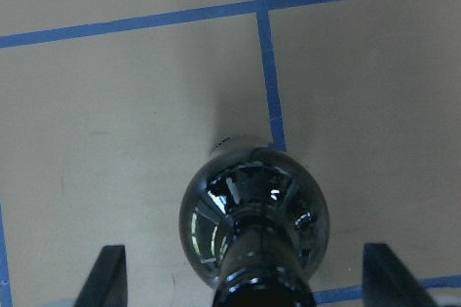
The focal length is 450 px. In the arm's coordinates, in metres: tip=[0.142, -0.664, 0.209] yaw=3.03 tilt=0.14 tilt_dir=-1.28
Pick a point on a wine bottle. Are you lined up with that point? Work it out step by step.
Wine bottle: pixel (253, 204)
Going straight down, the gripper lands at: (242, 259)
Offset right in the image: about 0.005 m
Offset up in the image: about 0.015 m
Image right, in the arm's axes = (cos(yaw), sin(yaw)) = (cos(3.03), sin(3.03)) = (-0.994, 0.111)
Image up, in the arm's axes = (-sin(yaw), cos(yaw)) = (-0.111, -0.994)
Move = offset right * image right + offset up * image up = 0.005 * (-0.994, 0.111) + 0.015 * (-0.111, -0.994) = (-0.007, -0.014) m
Target = tip + move = (0.142, -0.664) + (-0.007, -0.014) = (0.135, -0.678) m
Distance to move = sqrt((-0.007)^2 + (-0.014)^2) = 0.016 m
Lined up (within 0.02 m)? 0.016 < 0.02, so yes
